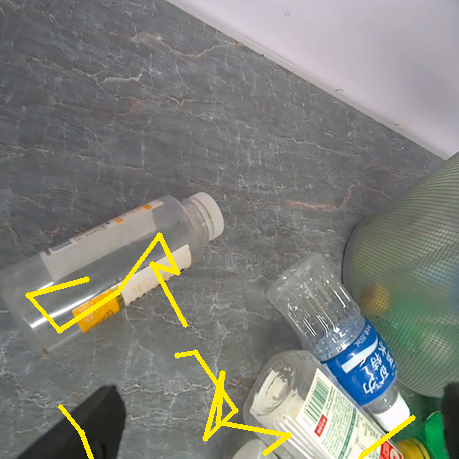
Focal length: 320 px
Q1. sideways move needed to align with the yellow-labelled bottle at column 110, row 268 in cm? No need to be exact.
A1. 11 centimetres left or so.

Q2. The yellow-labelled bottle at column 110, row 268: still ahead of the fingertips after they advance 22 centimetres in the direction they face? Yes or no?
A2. no

